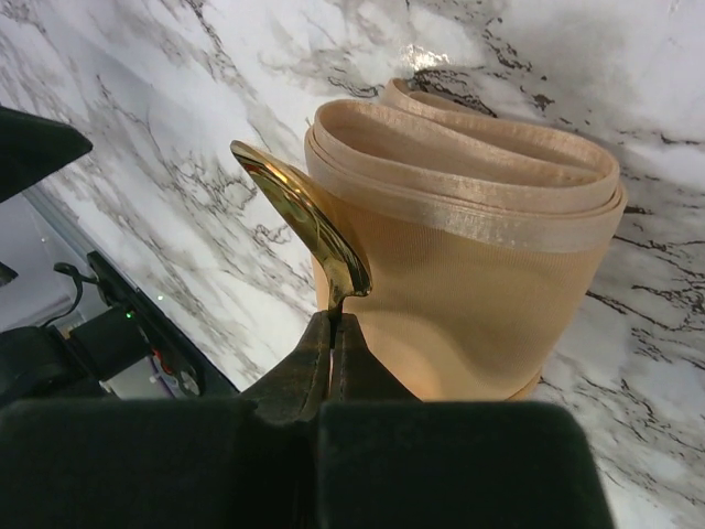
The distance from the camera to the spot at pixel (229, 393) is 0.395 m.
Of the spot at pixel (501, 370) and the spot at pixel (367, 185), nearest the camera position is the spot at pixel (367, 185).
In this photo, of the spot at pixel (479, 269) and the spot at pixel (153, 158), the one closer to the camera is the spot at pixel (479, 269).
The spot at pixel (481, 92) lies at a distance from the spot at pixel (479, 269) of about 0.050 m.
